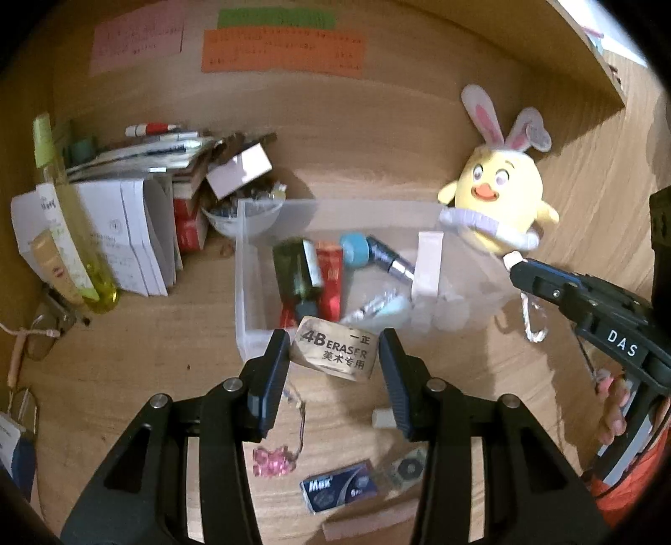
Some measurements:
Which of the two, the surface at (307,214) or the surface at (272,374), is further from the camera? The surface at (307,214)
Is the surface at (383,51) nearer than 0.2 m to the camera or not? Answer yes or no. No
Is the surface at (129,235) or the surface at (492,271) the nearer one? The surface at (129,235)
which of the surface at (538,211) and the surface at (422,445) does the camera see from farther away The surface at (538,211)
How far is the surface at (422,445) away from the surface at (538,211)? 0.351 m
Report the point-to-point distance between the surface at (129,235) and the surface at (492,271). 0.368 m
